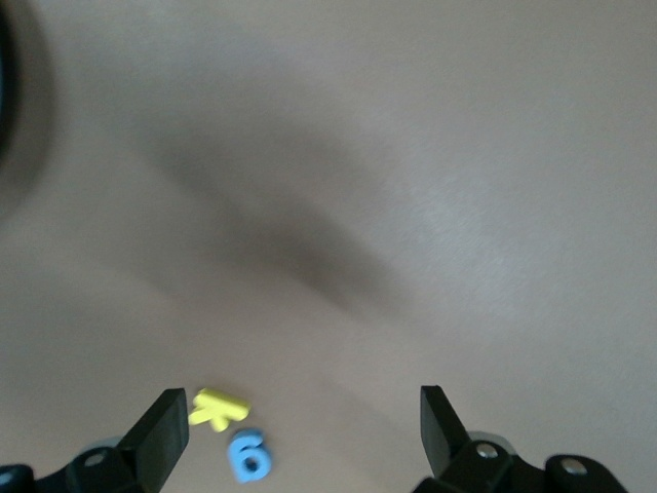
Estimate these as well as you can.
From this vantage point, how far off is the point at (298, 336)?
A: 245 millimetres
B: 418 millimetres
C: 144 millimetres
A
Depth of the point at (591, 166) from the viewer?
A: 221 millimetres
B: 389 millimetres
A
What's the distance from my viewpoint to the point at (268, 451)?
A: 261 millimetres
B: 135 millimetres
A
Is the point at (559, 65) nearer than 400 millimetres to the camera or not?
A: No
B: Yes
B
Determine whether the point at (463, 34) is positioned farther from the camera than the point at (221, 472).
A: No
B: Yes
A
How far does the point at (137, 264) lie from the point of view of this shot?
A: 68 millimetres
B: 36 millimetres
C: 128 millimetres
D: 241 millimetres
D
